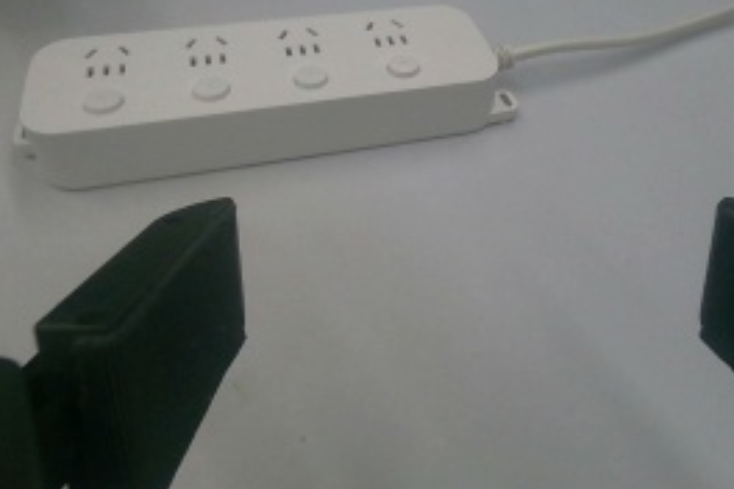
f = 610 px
The estimate for the length of the power strip is 200 millimetres.
Along the camera's viewing axis, the power strip is 245 millimetres out.
